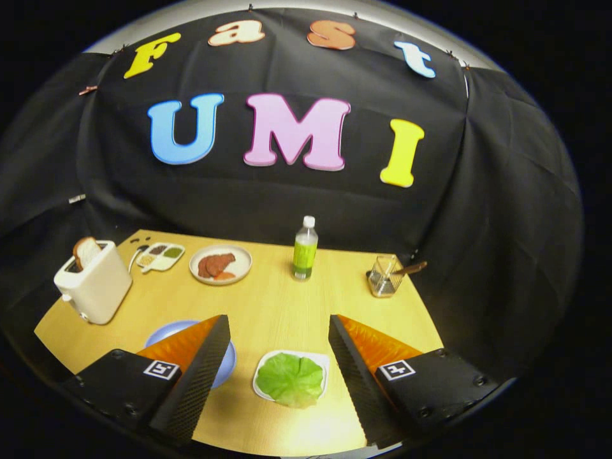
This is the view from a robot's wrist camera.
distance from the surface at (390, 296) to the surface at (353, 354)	55.2 centimeters
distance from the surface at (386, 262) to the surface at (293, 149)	52.7 centimeters
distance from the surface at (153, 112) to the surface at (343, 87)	74.0 centimeters
